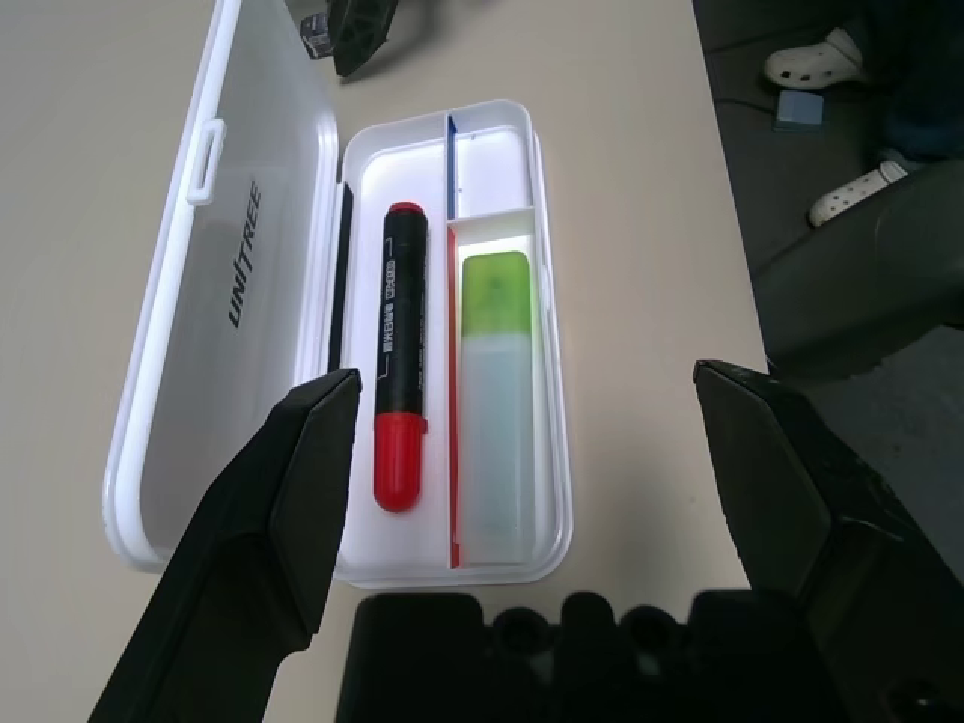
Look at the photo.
Question: Looking at the red marker, how wide is it? Use a full sentence.
Answer: The breadth of the red marker is about 17 mm.

Question: What is the distance between the camera and the pale highlighter? Use a full sentence.
Answer: The depth of the pale highlighter is 218 mm.

Question: Camera distance of the red marker? Use a full sentence.
Answer: The red marker lies at roughly 224 mm from the camera.

